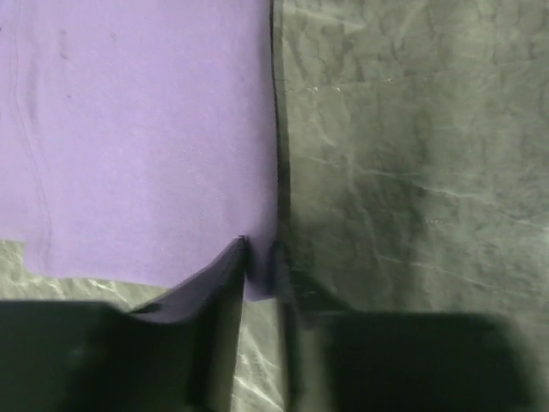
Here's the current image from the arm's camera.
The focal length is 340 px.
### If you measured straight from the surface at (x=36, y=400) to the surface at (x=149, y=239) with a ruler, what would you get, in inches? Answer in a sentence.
The real-world distance between the surface at (x=36, y=400) and the surface at (x=149, y=239) is approximately 7 inches.

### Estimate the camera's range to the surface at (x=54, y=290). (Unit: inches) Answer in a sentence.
The scene depth at the surface at (x=54, y=290) is 10 inches.

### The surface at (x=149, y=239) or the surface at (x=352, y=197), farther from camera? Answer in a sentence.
Between the surface at (x=149, y=239) and the surface at (x=352, y=197), the object deeper in the scene is the surface at (x=149, y=239).

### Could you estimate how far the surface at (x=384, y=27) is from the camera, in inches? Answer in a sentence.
From where the picture was taken, the surface at (x=384, y=27) is about 5 inches away.

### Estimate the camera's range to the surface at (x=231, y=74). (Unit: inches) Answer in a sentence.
In this image, the depth of the surface at (x=231, y=74) is roughly 6 inches.

